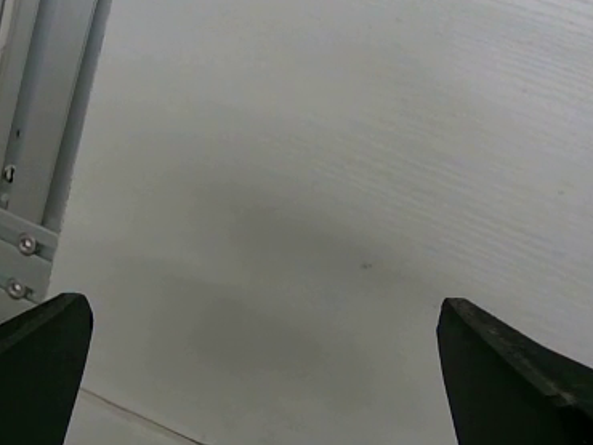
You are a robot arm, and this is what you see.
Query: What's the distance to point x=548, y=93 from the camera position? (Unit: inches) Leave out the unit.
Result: 10.6
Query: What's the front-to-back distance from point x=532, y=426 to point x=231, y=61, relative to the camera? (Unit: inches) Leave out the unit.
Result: 7.7
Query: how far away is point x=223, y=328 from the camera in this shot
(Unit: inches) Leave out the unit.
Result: 12.8
